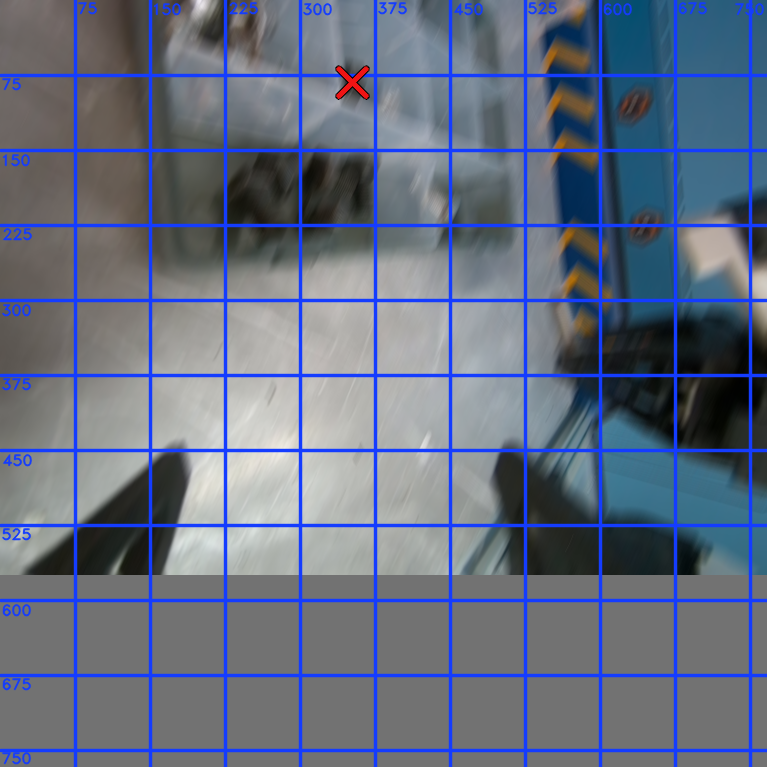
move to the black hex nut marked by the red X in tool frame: right by 0.010 m; up by 0.102 m; forward by 0.178 m
